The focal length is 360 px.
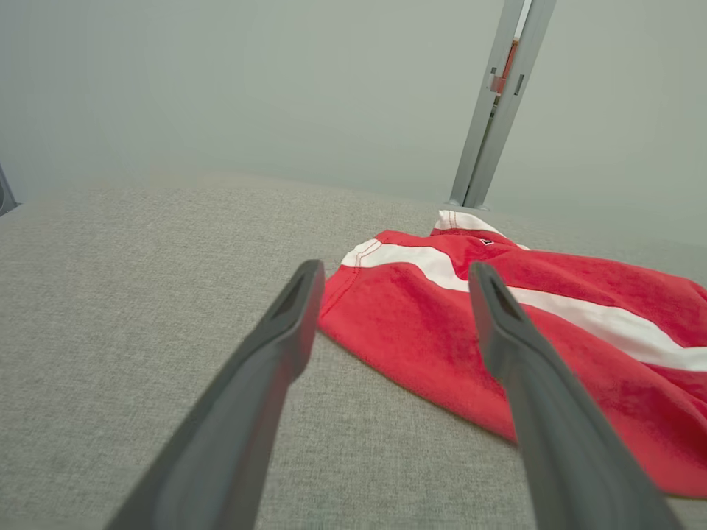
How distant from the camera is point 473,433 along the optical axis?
0.196 metres

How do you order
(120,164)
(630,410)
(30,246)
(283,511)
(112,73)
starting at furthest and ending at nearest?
(120,164) > (112,73) > (30,246) > (630,410) > (283,511)

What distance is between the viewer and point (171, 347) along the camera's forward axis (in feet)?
0.735

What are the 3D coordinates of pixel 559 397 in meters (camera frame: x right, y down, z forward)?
(0.037, 0.024, 0.061)

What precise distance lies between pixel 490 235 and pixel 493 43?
0.462 meters

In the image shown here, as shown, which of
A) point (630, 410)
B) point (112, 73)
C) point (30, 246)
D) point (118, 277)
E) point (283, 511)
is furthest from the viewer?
point (112, 73)

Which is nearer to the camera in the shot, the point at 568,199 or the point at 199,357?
the point at 199,357

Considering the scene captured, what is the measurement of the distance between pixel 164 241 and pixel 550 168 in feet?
2.281

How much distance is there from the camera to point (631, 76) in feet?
1.863

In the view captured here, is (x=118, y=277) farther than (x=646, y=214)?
No

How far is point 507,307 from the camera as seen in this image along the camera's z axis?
83 mm

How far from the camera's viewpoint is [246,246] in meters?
0.309

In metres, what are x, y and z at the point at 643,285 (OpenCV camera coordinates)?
(0.202, 0.014, 0.229)

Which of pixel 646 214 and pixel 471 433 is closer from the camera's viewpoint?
pixel 471 433

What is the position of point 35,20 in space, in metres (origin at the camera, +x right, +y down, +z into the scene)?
(-0.559, -0.428, 0.624)

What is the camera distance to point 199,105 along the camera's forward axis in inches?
27.09

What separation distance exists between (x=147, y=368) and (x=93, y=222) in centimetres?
18.5

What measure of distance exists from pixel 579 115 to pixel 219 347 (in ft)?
2.358

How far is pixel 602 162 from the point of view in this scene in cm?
66.3

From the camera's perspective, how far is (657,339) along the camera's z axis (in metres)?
0.199

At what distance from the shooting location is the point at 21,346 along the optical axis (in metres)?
0.218

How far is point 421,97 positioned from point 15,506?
0.686 meters

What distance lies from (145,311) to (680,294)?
1.164 ft
